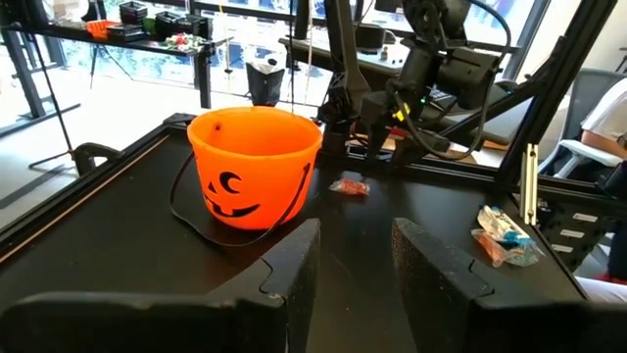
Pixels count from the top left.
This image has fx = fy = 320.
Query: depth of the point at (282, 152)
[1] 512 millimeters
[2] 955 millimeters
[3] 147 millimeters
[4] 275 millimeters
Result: 1
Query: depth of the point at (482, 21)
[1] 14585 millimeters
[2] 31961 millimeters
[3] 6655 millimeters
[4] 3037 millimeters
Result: 4
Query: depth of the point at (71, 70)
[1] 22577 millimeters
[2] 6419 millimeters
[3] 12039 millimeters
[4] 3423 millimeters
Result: 4
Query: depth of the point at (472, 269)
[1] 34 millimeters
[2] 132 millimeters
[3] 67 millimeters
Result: 3
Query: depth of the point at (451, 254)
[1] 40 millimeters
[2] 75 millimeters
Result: 2
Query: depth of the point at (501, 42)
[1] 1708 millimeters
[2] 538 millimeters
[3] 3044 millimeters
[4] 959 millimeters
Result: 3
